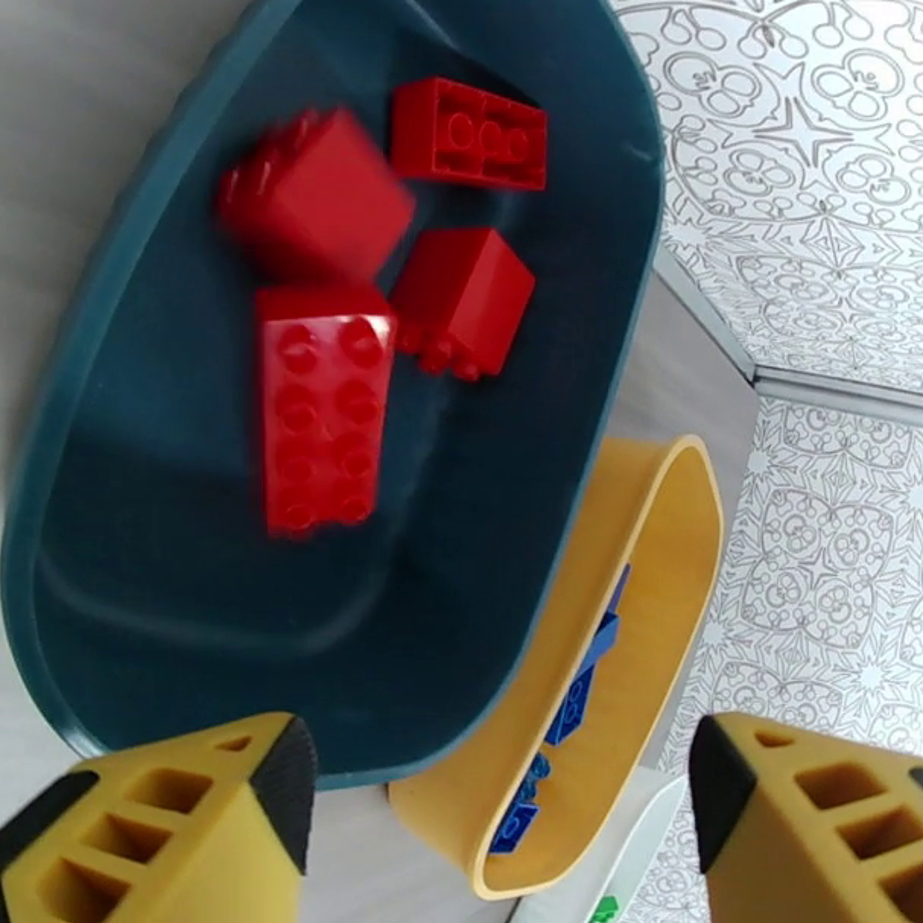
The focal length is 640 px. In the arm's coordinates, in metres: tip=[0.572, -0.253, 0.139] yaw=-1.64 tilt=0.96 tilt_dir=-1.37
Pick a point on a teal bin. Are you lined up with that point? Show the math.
Teal bin: pixel (158, 608)
Spot straight below the gripper: (143, 568)
Gap right in the image ≈ 0.002 m
Gap up in the image ≈ -0.013 m
Image right, in the arm's axes = (cos(yaw), sin(yaw)) = (cos(-1.64), sin(-1.64)) = (-0.069, -0.998)
Image up, in the arm's axes = (-sin(yaw), cos(yaw)) = (0.998, -0.069)
Move = gap right * image right + gap up * image up = 0.002 * (-0.069, -0.998) + (-0.013) * (0.998, -0.069) = (-0.013, -0.001) m
New position = tip + move = (0.572, -0.253) + (-0.013, -0.001) = (0.559, -0.254) m
Distance to move = sqrt((-0.013)^2 + (-0.001)^2) = 0.013 m
Lined up (within 0.02 m)? 0.013 < 0.02, so yes
